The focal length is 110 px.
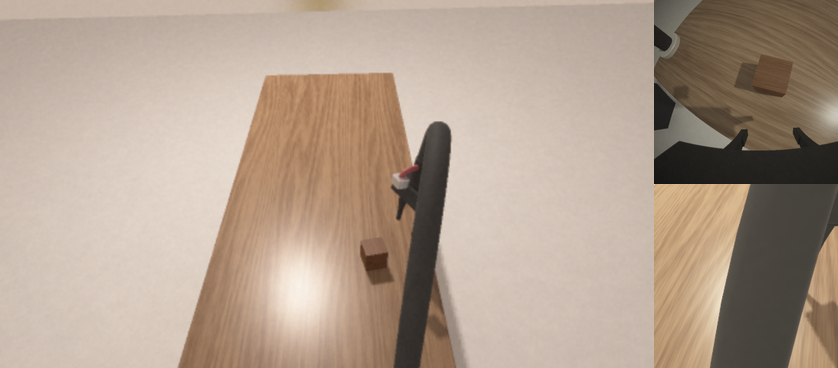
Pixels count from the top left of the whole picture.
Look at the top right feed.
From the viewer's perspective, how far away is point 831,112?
198 millimetres

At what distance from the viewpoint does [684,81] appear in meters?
0.28

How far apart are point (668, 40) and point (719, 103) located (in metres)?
0.26

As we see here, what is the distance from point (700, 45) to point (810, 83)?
11.87 inches

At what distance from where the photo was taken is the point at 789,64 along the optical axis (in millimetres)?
176

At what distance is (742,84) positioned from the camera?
0.25 m

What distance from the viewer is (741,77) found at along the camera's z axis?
248 millimetres

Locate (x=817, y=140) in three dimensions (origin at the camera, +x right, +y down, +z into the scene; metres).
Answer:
(0.152, 0.109, 0.196)

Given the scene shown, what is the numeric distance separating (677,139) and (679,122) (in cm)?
21.7

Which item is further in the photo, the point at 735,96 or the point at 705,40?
the point at 705,40

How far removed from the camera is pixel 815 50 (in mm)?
225

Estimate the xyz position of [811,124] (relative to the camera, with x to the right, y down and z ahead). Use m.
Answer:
(0.137, 0.072, 0.205)

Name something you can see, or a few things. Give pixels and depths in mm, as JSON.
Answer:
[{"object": "cube", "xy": [772, 76], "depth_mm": 179}]

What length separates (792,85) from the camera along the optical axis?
0.23 metres

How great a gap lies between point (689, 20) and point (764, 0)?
26.6 centimetres

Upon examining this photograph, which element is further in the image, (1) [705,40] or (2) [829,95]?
(1) [705,40]

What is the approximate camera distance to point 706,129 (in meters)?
1.02
